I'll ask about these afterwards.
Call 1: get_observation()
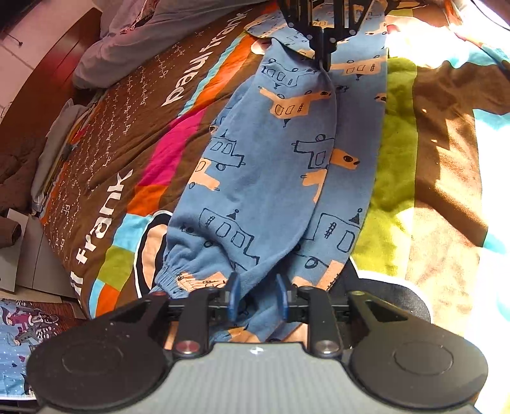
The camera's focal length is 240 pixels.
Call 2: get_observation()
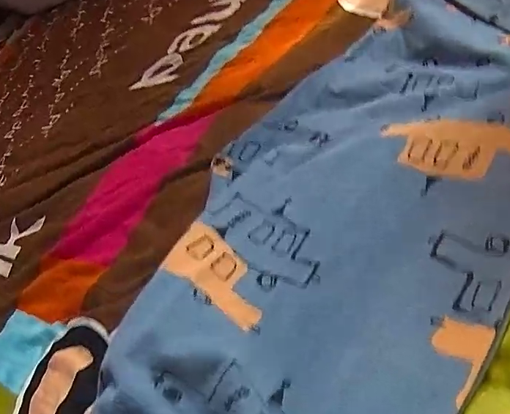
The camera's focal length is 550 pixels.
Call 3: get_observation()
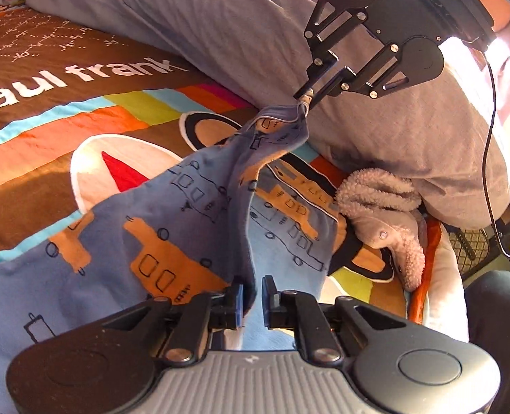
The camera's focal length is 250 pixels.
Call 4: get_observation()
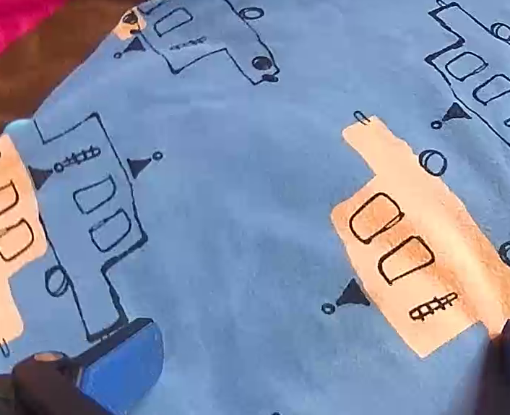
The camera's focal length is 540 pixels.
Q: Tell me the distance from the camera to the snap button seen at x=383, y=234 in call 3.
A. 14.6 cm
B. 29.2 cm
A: B
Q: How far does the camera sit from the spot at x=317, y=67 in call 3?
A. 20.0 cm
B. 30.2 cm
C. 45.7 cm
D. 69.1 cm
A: A
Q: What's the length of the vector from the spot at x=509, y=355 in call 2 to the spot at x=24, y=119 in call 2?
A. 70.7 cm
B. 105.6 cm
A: A
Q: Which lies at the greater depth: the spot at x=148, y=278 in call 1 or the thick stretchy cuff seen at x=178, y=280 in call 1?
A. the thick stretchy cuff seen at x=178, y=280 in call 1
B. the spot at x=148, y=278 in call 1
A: B
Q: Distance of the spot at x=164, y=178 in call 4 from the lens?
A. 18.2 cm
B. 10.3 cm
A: A
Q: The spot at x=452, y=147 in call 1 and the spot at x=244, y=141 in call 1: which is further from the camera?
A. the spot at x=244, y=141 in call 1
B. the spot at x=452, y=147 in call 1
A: A
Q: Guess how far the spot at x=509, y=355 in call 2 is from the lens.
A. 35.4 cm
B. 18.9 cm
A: B
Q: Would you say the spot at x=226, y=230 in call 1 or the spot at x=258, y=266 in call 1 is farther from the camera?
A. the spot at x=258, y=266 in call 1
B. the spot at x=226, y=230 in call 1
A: B
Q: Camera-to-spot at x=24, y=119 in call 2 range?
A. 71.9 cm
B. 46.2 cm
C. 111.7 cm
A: A
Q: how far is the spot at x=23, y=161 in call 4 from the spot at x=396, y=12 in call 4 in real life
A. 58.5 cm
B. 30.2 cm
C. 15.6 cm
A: C
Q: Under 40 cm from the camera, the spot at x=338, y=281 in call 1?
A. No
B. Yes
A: B
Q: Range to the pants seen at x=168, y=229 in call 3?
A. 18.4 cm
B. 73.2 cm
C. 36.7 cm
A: A
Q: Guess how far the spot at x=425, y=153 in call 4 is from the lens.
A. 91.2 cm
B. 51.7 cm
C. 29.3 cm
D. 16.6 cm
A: D
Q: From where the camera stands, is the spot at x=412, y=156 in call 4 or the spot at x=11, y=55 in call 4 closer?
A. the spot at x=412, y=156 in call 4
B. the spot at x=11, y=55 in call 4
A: A
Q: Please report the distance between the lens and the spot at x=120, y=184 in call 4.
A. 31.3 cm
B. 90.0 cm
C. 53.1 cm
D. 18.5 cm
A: D
